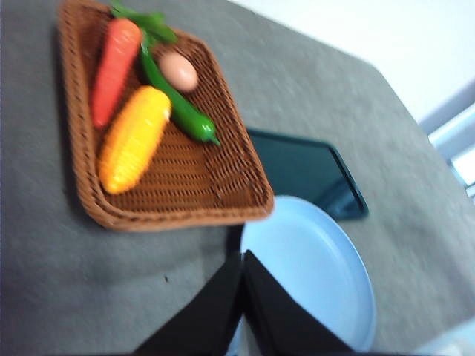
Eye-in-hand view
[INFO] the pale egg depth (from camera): 17.2 inches
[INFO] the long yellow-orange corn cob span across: 1.8 inches
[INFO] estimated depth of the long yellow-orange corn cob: 12.7 inches
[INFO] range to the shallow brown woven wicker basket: 14.7 inches
